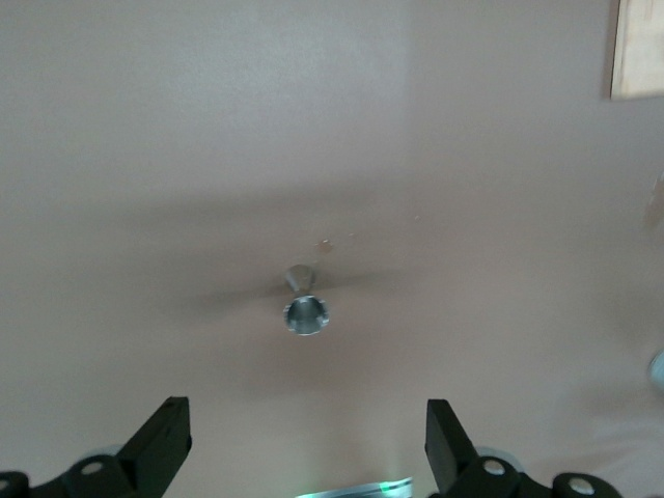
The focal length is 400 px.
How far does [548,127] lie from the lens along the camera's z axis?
53.6cm

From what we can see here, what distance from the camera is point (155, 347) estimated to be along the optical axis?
1.805ft

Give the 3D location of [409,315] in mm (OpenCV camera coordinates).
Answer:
(110, 93, 596)

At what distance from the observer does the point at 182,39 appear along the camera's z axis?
1.446 ft

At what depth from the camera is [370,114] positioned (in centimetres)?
49.7

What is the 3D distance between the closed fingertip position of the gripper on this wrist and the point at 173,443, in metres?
0.053

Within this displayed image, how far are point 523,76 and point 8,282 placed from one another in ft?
2.284

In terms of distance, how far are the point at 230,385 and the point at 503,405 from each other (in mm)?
453

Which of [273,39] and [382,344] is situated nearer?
[273,39]

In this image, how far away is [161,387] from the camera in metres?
0.570

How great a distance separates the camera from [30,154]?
0.453 metres

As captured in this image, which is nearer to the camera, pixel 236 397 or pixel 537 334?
pixel 236 397

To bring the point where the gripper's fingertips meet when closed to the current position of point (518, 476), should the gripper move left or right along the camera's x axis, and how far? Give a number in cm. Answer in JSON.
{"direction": "right", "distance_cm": 5.5}

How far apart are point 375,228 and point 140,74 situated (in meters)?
0.334

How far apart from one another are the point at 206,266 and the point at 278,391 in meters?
0.222

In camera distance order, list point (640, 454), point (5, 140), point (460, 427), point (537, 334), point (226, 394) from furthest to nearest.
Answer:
point (640, 454) > point (537, 334) > point (226, 394) > point (5, 140) > point (460, 427)

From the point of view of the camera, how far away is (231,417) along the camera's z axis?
1.981 ft

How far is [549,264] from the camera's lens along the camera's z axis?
60.4cm

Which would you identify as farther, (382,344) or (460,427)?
(382,344)

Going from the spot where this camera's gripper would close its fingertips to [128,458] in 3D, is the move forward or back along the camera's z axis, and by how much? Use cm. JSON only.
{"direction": "back", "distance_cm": 5.4}

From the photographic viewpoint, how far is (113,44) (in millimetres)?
432

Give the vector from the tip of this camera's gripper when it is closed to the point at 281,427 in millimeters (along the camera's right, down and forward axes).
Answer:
(-73, 210, 460)

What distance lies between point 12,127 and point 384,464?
0.707 meters

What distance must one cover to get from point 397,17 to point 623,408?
29.97 inches

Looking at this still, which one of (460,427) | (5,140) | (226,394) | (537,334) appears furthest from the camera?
(537,334)

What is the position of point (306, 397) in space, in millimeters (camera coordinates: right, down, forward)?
(-44, 221, 614)

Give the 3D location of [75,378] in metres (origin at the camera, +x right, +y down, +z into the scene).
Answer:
(-0.357, 0.171, 0.546)
